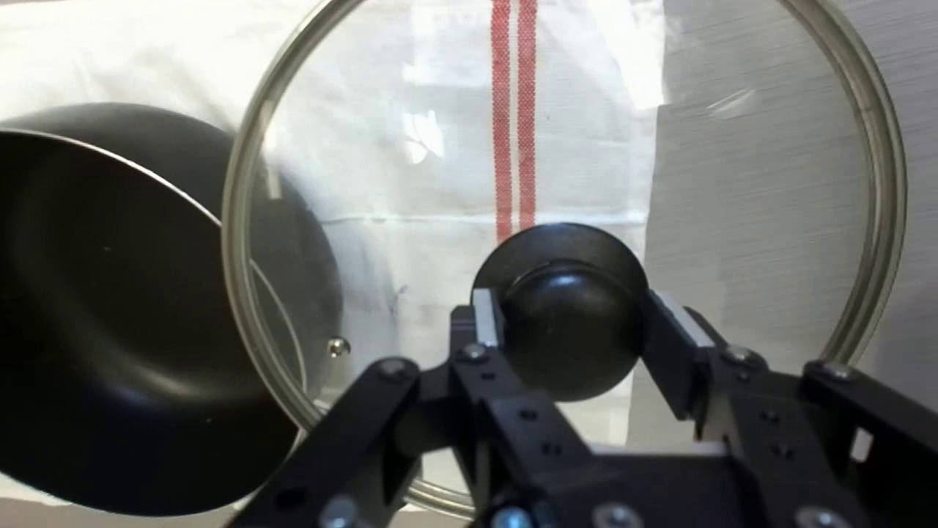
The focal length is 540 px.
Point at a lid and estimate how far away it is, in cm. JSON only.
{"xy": [678, 123], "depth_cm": 31.3}
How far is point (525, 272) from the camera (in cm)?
16.8
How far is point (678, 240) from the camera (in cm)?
34.3
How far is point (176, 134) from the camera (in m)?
0.279
